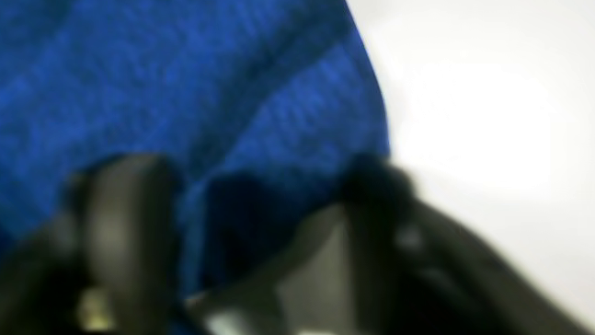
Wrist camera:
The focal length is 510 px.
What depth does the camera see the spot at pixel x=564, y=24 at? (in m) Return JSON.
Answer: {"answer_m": 0.101}
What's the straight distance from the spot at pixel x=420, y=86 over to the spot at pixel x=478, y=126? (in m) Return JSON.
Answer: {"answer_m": 0.014}
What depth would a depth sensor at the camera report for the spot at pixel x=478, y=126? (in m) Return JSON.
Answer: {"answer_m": 0.106}
